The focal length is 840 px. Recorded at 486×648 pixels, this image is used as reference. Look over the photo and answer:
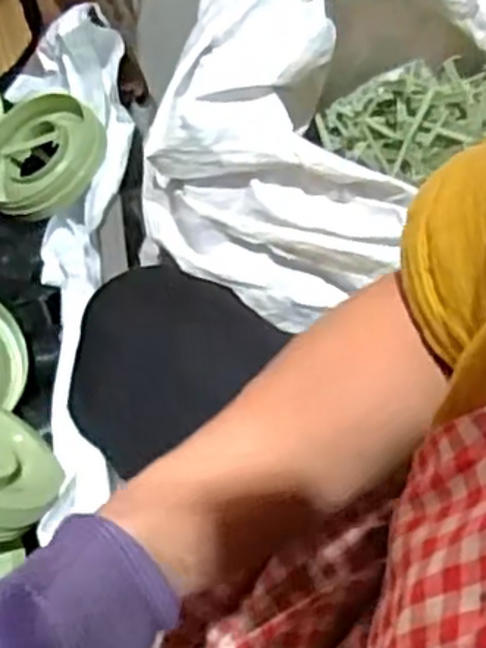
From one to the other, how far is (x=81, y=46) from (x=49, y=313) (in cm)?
27.9

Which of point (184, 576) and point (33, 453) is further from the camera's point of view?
point (33, 453)

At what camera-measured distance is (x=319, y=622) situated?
0.419 meters

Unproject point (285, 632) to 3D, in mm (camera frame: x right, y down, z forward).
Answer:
(22, 156, 428)

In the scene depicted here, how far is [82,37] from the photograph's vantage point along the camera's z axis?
828 mm

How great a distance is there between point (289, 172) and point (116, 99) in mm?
258

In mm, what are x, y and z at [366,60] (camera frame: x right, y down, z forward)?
(122, -260, 821)

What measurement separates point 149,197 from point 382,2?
10.75 inches

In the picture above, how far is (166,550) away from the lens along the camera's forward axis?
33.8 cm

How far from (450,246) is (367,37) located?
0.512 meters

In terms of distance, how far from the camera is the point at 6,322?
2.283ft

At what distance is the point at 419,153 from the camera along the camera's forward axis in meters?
0.746

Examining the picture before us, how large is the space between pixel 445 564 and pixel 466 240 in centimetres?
12.7

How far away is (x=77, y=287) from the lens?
0.718 m

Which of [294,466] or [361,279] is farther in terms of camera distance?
[361,279]

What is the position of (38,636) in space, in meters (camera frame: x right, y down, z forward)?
(-0.070, 0.108, 0.298)

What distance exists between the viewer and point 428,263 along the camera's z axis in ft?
1.166

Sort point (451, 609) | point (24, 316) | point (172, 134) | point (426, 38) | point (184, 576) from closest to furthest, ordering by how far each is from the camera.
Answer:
point (451, 609) < point (184, 576) < point (172, 134) < point (24, 316) < point (426, 38)

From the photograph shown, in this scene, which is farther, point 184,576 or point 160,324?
point 160,324

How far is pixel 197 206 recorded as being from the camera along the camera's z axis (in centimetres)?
69.6

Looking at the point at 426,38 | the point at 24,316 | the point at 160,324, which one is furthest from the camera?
the point at 426,38

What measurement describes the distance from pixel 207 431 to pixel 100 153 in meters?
0.527

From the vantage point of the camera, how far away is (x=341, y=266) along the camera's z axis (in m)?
0.666
